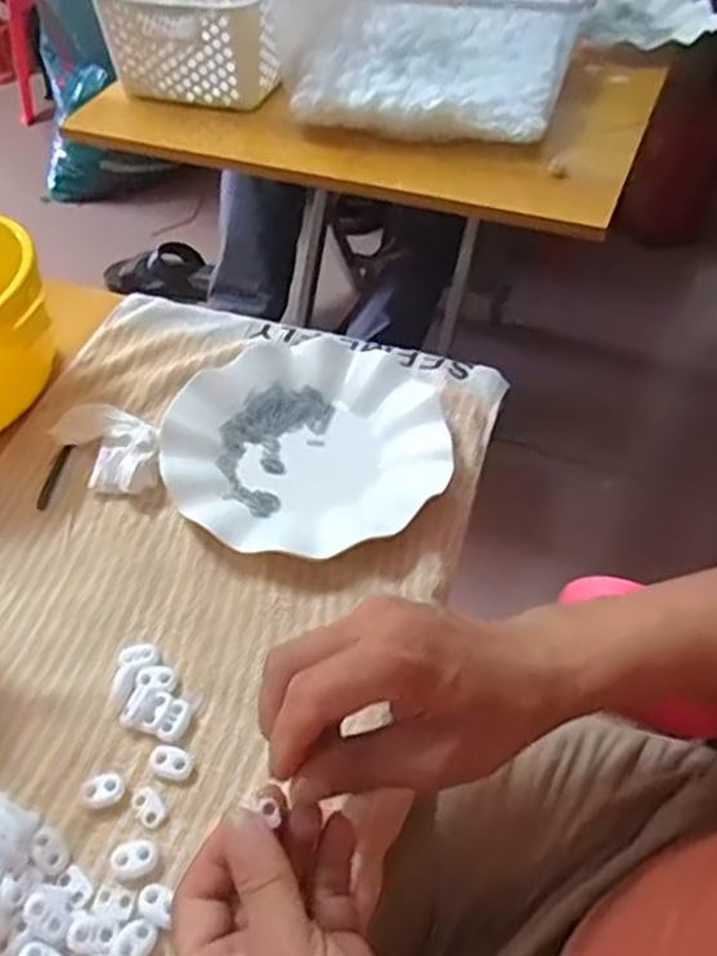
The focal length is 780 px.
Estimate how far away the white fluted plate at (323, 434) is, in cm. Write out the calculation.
Endpoints: (157, 453), (453, 453)
Physical size: about 19.6 cm
Size in the image = 453 - 157 = 296 px
Distance = focal length * physical size / size in the image = 780 * 19.6 / 296 = 51.6 cm
